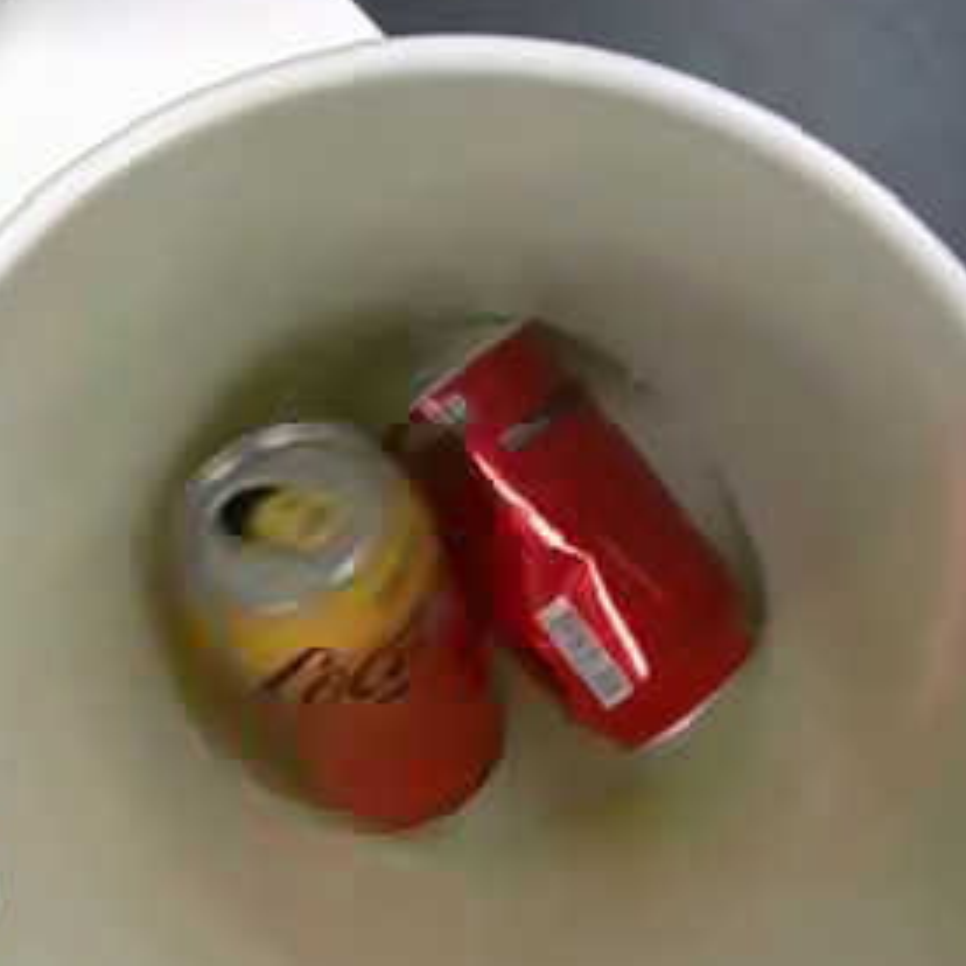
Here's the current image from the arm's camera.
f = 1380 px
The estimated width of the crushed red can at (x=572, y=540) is 6.1 centimeters.
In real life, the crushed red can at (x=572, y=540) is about 11.8 centimeters long.
